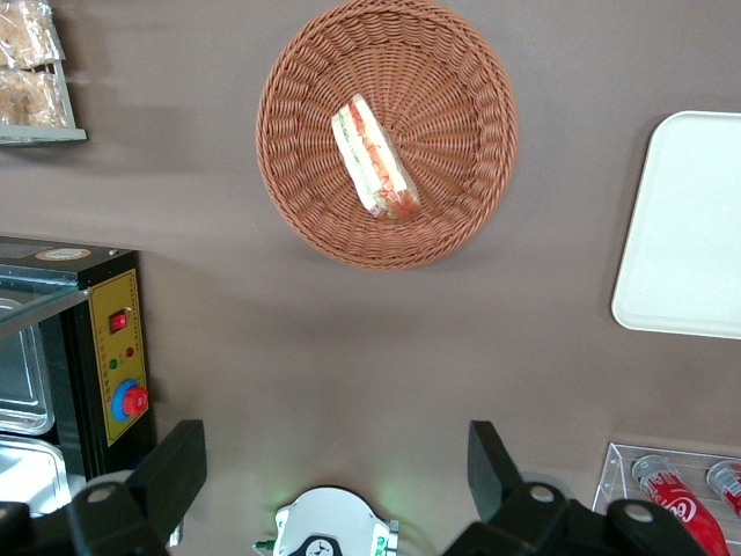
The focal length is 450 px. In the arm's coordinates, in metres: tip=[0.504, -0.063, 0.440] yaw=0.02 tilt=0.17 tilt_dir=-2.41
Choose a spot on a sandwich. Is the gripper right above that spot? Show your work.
Sandwich: at (374, 159)
Spot straight below the gripper: (404, 234)
Gap right in the picture ~ -0.027 m
Gap up in the picture ~ 0.093 m
Picture right, in the arm's axes = (cos(yaw), sin(yaw)) = (cos(0.02), sin(0.02)) = (1.000, 0.020)
Picture up, in the arm's axes = (-sin(yaw), cos(yaw)) = (-0.020, 1.000)
Move = gap right * picture right + gap up * picture up = -0.027 * (1.000, 0.020) + 0.093 * (-0.020, 1.000) = (-0.029, 0.092) m
New position = tip + move = (0.504, -0.063) + (-0.029, 0.092) = (0.475, 0.029) m
Length of the move = sqrt((-0.029)**2 + 0.092**2) = 0.096 m
Lined up (within 0.02 m)? 0.096 >= 0.02, so no
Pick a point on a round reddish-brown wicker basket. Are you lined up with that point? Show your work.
Round reddish-brown wicker basket: at (463, 196)
Spot straight below the gripper: (404, 234)
Gap right in the picture ~ 0.072 m
Gap up in the picture ~ 0.047 m
Picture right, in the arm's axes = (cos(yaw), sin(yaw)) = (cos(0.02), sin(0.02)) = (1.000, 0.020)
Picture up, in the arm's axes = (-sin(yaw), cos(yaw)) = (-0.020, 1.000)
Move = gap right * picture right + gap up * picture up = 0.072 * (1.000, 0.020) + 0.047 * (-0.020, 1.000) = (0.071, 0.048) m
New position = tip + move = (0.504, -0.063) + (0.071, 0.048) = (0.575, -0.015) m
Length of the move = sqrt(0.071**2 + 0.048**2) = 0.086 m
Lined up (within 0.02 m)? 0.086 >= 0.02, so no
